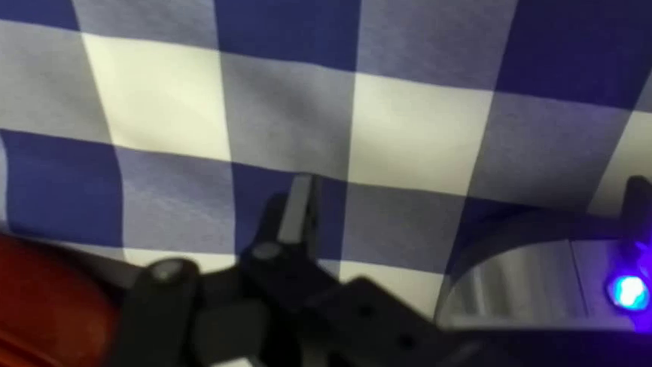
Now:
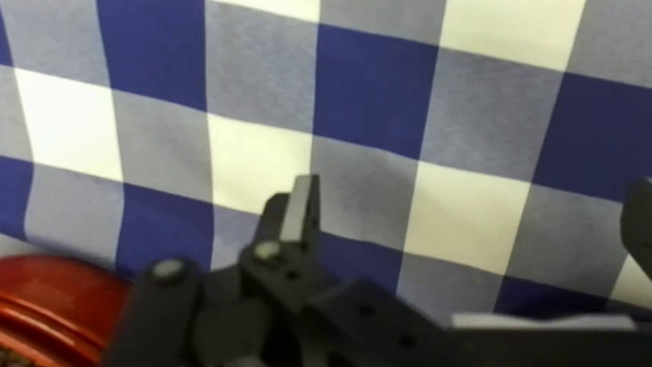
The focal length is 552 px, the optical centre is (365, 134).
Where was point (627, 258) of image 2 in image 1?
[606, 168]
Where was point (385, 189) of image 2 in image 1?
[318, 112]
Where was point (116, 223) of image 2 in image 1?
[0, 177]
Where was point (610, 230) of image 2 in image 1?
[587, 138]
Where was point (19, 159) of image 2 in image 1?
out of view
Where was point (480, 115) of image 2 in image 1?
[427, 11]
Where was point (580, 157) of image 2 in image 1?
[552, 54]
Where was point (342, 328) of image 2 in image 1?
on the gripper
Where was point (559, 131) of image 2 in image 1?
[526, 24]
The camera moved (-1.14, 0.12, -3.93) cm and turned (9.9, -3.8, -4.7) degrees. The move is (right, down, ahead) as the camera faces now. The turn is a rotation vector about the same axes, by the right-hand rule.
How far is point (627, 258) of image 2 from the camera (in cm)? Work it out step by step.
Match in image 1: (606, 168)
Lens distortion: small
Corrected for the turn = (606, 168) rotated by (-9.9, 3.8, 4.7) degrees = (651, 291)
Parallax in y = 291 − 258 = 33 px
Pixels from centre = 291 − 134 = 157 px
Depth = (focal length × move down − pixels from centre × move ahead) / parallax = (552 × 0.12 − 157 × (-3.93)) / 33 = (66.24 − (-617.01)) / 33 = 683.25 / 33 = 20.7 cm
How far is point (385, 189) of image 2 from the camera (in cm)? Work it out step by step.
Match in image 1: (318, 112)
Lens distortion: small
Corrected for the turn = (318, 112) rotated by (-9.9, 3.8, 4.7) degrees = (353, 205)
Parallax in x = 353 − 385 = -32 px
Pixels from centre = 353 − 365 = -12 px
Depth = (focal length × move right − pixels from centre × move ahead) / parallax = (552 × (-1.14) − (-12) × (-3.93)) / (-32) = (-629.28 − 47.16) / (-32) = -676.44 / (-32) = 21.1 cm
